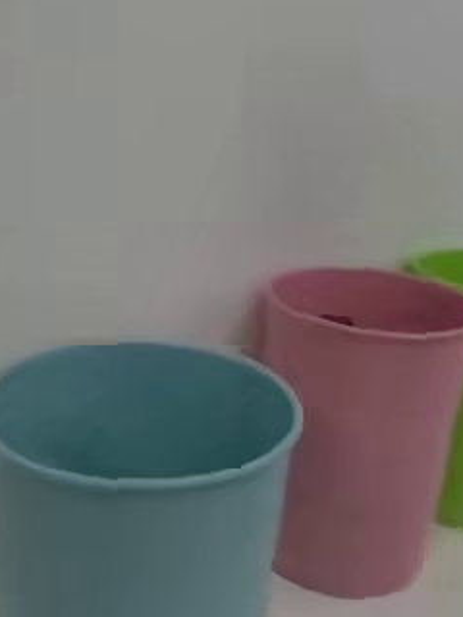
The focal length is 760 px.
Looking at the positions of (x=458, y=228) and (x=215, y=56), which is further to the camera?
(x=458, y=228)

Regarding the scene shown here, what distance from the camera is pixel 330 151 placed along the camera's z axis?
0.613 meters

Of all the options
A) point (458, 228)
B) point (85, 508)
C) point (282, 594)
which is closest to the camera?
point (85, 508)

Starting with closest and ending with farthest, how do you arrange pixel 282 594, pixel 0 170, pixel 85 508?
pixel 85 508 → pixel 0 170 → pixel 282 594

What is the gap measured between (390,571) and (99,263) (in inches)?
12.42

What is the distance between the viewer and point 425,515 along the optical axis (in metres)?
0.571

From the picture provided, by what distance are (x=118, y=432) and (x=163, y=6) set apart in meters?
0.274

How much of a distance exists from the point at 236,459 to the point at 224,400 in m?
0.035

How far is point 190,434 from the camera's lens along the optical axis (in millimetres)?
446

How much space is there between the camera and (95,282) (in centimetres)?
52.8

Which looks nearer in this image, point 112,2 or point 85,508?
point 85,508

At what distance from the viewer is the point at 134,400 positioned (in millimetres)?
447

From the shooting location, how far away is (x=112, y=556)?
0.317 m

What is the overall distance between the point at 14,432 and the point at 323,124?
345mm

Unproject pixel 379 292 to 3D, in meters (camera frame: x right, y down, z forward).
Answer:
(0.123, -0.013, 0.640)

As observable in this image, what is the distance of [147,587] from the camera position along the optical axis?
324 mm

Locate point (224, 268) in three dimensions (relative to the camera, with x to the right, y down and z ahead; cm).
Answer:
(-0.6, -3.0, 58.7)

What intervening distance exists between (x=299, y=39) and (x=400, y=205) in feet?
0.593

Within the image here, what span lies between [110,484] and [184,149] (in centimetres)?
29.7

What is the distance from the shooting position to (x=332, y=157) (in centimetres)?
61.4

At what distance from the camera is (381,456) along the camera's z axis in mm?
528

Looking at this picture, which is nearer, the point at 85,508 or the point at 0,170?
the point at 85,508

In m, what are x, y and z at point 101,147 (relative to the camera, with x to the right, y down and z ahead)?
(-0.086, -0.105, 0.502)
